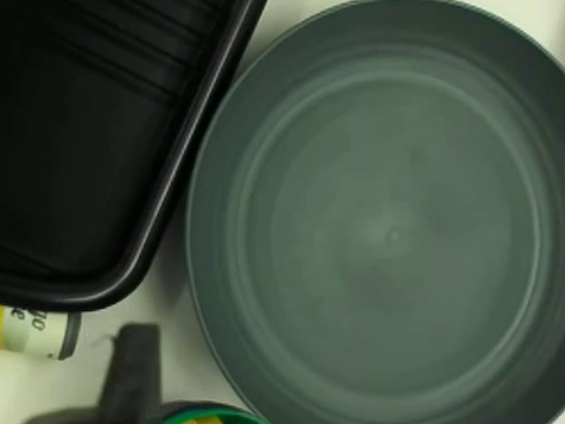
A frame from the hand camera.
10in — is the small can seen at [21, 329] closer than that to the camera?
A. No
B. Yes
A. No
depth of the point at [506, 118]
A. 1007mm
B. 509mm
B. 509mm
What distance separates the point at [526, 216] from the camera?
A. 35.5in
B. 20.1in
B. 20.1in
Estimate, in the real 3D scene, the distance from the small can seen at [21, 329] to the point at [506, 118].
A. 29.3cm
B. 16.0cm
A. 29.3cm
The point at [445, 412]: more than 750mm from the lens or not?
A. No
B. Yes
A. No
